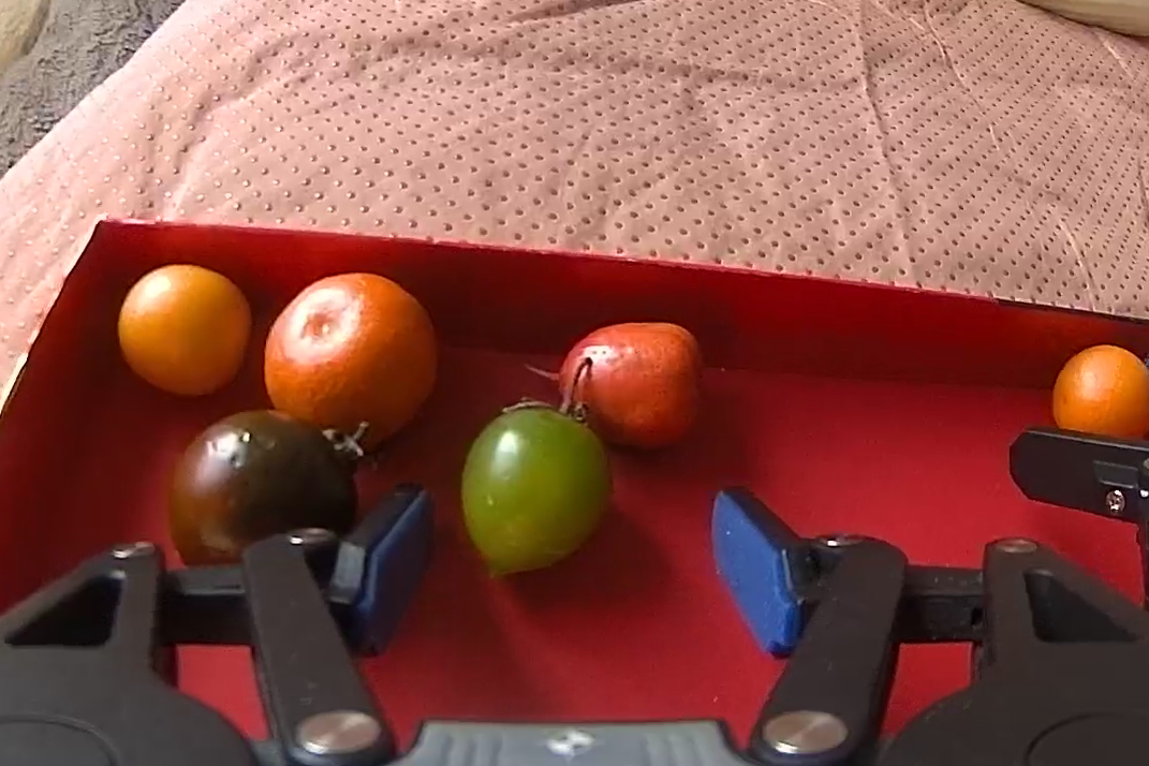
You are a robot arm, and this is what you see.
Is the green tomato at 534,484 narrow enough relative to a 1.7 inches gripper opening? yes
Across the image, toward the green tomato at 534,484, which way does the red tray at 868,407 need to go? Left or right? left
